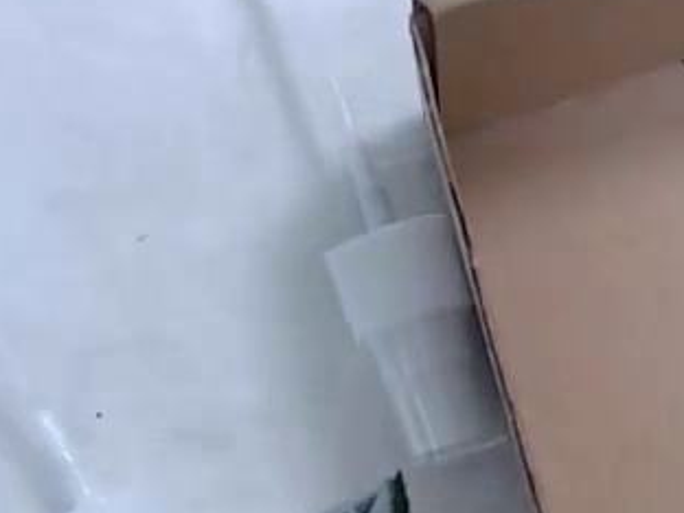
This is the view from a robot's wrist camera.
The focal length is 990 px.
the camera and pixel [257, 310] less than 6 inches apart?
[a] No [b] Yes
a
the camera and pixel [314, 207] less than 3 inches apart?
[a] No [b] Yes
a
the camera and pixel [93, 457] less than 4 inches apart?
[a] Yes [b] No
b
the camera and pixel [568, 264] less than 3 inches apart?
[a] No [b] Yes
a
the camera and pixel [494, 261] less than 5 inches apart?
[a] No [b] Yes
a
